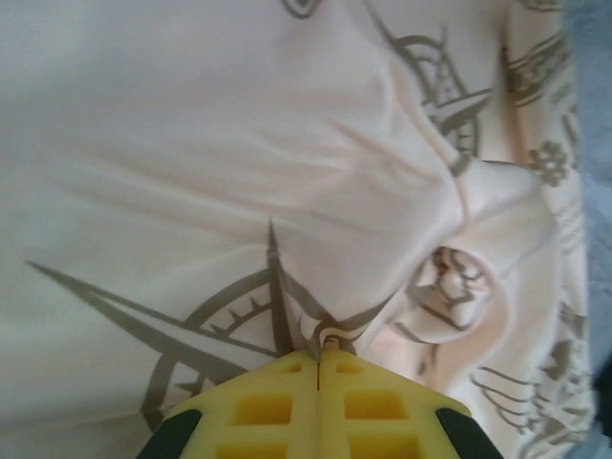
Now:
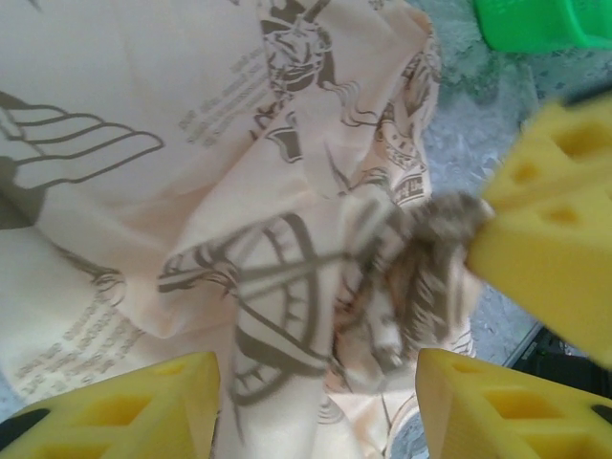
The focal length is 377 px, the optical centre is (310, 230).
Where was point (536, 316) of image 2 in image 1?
moved
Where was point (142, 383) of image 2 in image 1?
on the gripper
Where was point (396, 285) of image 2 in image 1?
moved
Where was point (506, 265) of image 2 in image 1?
moved
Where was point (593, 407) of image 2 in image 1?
on the gripper
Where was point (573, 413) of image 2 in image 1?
on the gripper
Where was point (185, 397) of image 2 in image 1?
on the gripper
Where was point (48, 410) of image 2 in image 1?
on the gripper
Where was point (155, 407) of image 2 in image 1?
on the gripper
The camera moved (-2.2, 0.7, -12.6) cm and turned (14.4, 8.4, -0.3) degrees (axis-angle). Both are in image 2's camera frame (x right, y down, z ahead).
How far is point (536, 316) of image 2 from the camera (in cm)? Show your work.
In image 1: it moved, so can't triangulate
Depth ≈ 7.7 cm
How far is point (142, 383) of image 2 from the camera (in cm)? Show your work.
In image 1: it moves with the camera, so can't triangulate
Depth ≈ 7.3 cm
